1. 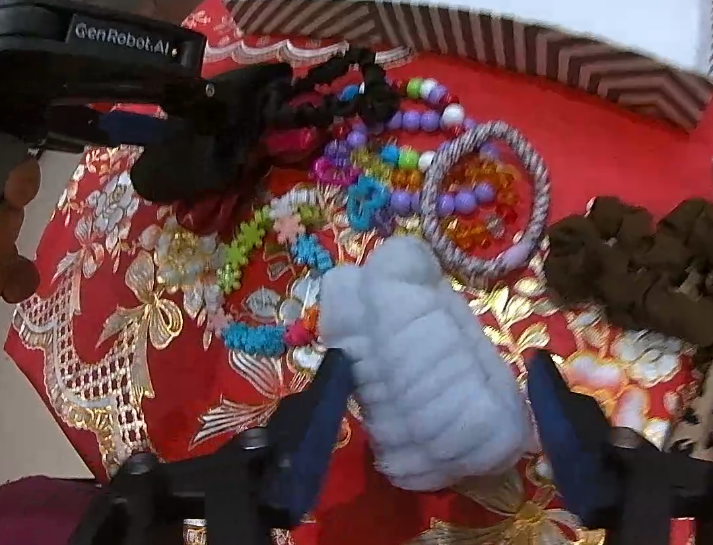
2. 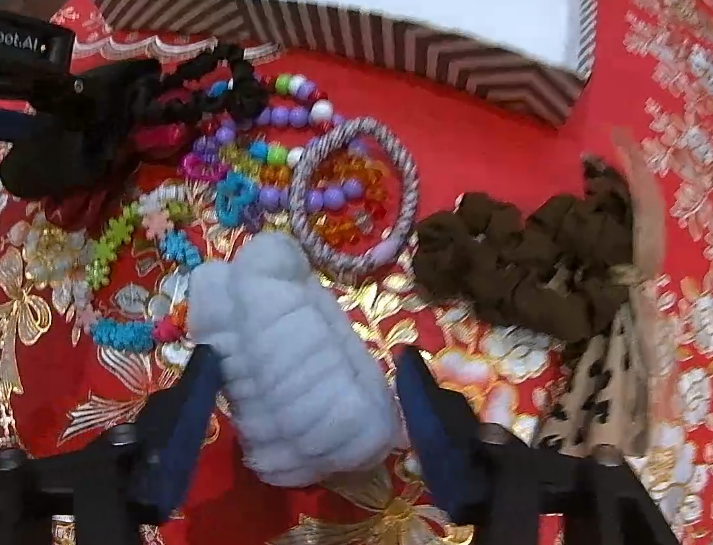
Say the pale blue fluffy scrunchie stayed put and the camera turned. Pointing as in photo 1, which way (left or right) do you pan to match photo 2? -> Right
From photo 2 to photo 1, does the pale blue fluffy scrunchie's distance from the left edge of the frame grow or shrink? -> Grow
